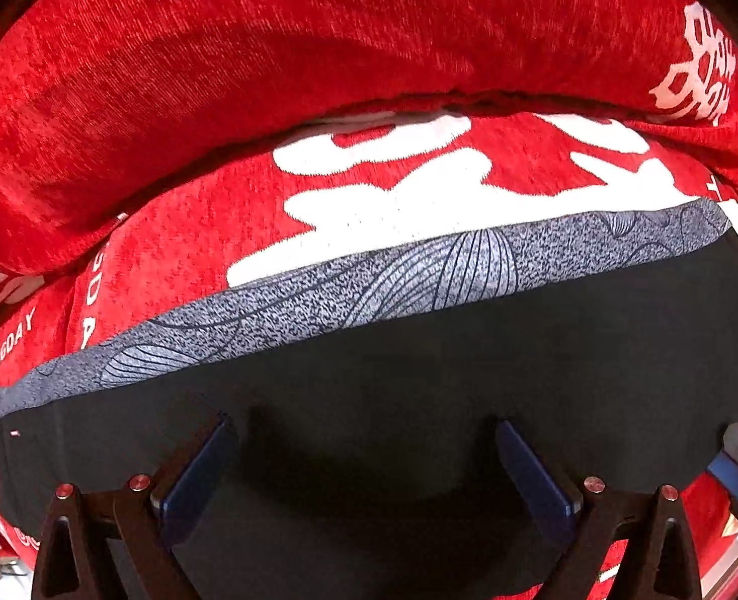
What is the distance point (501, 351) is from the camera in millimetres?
117

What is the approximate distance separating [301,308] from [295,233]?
62mm

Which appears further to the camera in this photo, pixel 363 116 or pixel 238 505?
pixel 363 116

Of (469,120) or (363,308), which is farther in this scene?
(469,120)

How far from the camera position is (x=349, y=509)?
0.309 feet

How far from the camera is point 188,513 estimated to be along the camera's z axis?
0.06m

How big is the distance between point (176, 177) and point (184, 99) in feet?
0.28

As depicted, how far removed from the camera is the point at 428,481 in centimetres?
9.6

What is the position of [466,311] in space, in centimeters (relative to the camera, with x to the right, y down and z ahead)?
(4.0, 0.4, 12.3)

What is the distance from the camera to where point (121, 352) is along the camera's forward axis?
12.8 cm

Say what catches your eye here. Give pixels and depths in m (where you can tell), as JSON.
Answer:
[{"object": "black pants", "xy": [413, 411], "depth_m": 0.105}, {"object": "grey band", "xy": [362, 290]}, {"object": "red cover", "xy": [211, 135], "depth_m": 0.165}]

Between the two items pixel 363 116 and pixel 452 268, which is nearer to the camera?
pixel 452 268

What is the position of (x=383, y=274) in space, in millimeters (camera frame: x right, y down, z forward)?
(5, -10, 120)

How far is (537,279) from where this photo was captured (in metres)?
0.12

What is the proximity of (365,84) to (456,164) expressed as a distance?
73mm

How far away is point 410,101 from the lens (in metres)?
0.18

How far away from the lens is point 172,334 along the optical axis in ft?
0.41

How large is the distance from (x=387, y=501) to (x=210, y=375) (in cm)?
9.4
